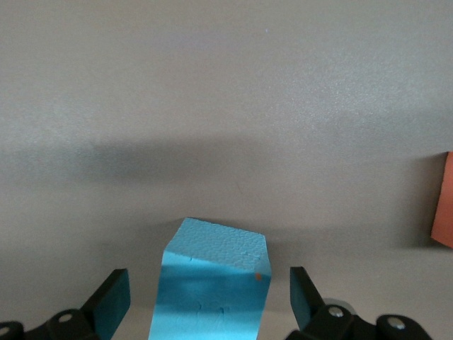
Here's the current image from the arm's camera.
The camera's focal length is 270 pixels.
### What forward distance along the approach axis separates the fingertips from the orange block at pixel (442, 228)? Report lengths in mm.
about 19 mm

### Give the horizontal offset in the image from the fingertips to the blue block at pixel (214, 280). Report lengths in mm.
4 mm to the right

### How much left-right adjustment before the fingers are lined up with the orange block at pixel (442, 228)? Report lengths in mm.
155 mm to the right

